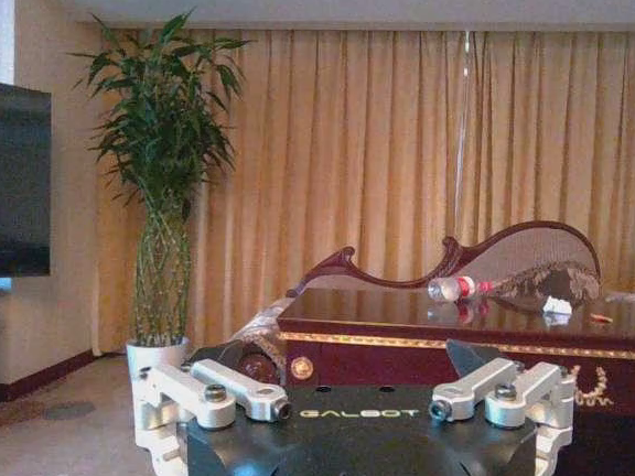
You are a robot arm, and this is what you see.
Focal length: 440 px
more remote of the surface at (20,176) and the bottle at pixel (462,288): the surface at (20,176)
